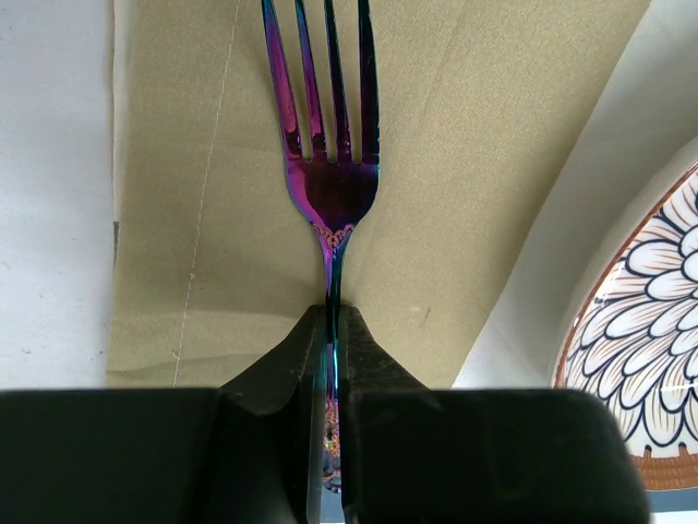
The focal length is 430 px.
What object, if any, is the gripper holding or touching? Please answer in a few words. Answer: An iridescent fork
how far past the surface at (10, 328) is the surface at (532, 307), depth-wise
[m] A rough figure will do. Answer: 0.03
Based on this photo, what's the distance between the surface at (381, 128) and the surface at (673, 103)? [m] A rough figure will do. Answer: 0.09
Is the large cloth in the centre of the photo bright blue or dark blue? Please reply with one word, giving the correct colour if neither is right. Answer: Tan
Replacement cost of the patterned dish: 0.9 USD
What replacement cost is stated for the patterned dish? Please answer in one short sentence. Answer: The stated replacement cost of the patterned dish is 0.9 USD.
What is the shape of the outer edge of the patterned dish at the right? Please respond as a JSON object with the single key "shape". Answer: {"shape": "curved"}
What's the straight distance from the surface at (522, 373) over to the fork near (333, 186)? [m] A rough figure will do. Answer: 0.12
